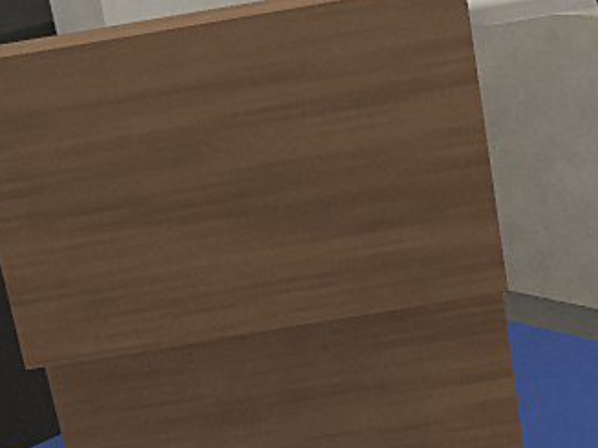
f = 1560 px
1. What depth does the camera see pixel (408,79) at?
55.3 centimeters
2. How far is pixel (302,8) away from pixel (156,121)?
6.6 centimeters
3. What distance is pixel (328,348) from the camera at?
61.1 centimeters
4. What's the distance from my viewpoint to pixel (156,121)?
55.7 centimeters
